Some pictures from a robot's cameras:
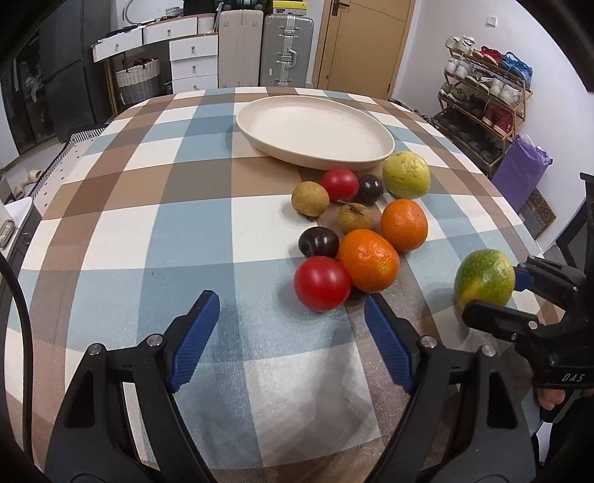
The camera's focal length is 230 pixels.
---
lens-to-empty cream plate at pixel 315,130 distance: 13.1 inches
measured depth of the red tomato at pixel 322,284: 5.2 inches
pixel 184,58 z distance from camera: 49.8 inches
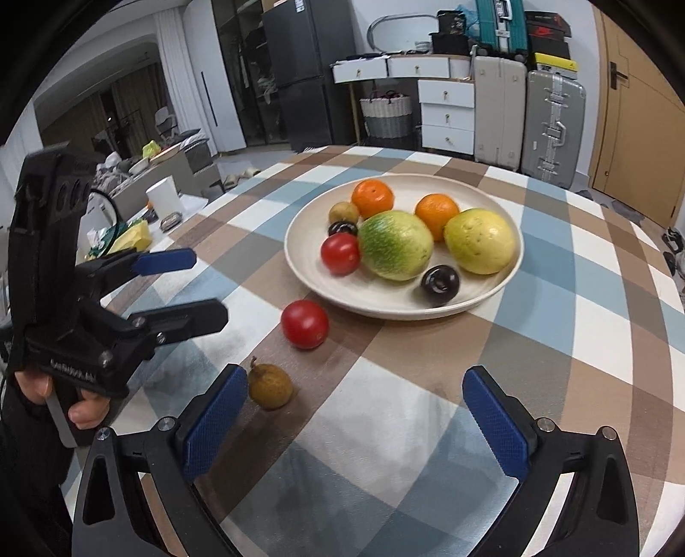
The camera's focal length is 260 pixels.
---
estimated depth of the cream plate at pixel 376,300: 7.9 inches
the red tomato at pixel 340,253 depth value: 8.1 inches
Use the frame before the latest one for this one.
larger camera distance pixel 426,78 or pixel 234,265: Pixel 426,78
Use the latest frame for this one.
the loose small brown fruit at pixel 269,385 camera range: 5.6 inches
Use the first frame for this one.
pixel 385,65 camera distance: 78.2 inches
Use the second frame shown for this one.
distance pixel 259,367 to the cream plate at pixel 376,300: 3.9 inches
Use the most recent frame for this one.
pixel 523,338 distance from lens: 6.4 inches
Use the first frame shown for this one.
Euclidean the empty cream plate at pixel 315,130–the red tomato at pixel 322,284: 11.0 inches
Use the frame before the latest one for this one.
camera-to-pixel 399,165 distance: 8.8 inches
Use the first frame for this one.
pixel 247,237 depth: 7.6 inches
